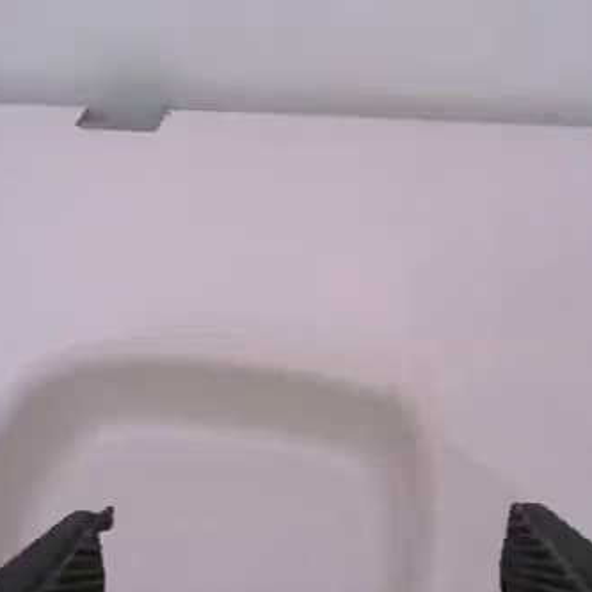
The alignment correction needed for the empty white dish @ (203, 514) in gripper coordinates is 4.5 cm to the left and 14.4 cm down.
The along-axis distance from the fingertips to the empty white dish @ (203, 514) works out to 15.7 cm.
